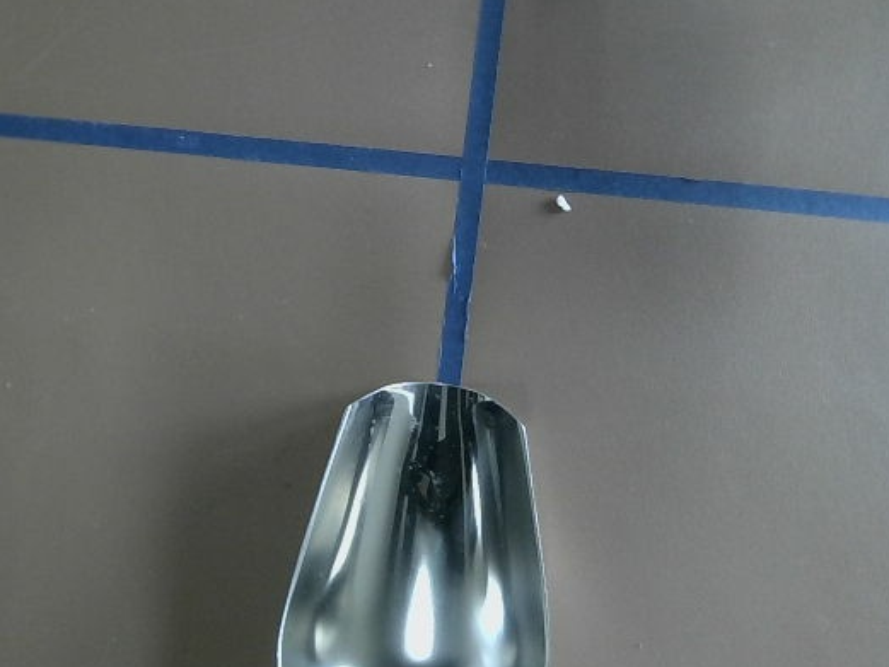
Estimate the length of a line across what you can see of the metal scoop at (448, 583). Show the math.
Real span ≈ 9.5 cm
Edges: (292, 583), (543, 583)
Span in pixels = 543 - 292 = 251 px
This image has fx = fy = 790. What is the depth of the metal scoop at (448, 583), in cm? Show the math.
Depth = focal length · real span / span in pixels = 790 · 9.5 / 251 = 29.9 cm
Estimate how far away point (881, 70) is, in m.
0.317
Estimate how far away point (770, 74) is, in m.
0.319
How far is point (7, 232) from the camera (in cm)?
33.5
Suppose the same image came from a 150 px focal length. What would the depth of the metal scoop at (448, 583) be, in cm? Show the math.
Depth = focal length · real span / span in pixels = 150 · 9.5 / 251 = 5.7 cm
